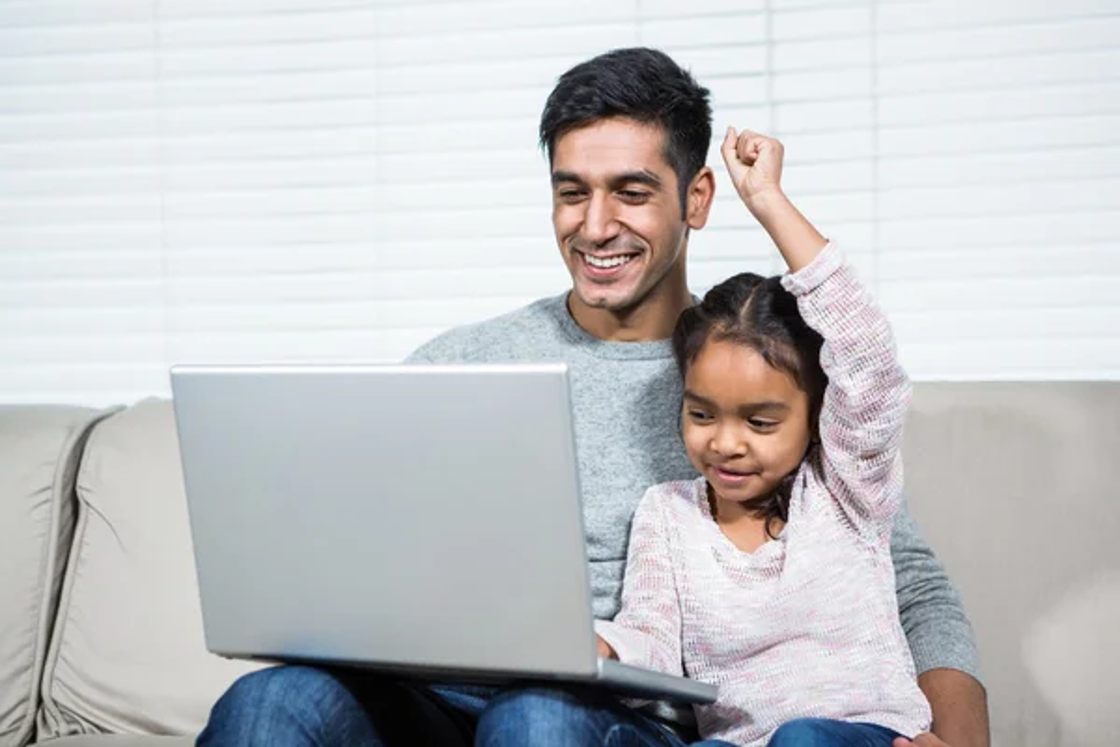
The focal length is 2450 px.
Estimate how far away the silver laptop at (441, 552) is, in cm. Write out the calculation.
Edges: (172, 372), (714, 699)
Physical size ≈ 42.4 cm
Apparent size = √((714 − 172)² + (699 − 372)²) = 633 px
Distance = focal length × physical size ÷ apparent size = 2450 × 42.4 ÷ 633 = 164.1 cm
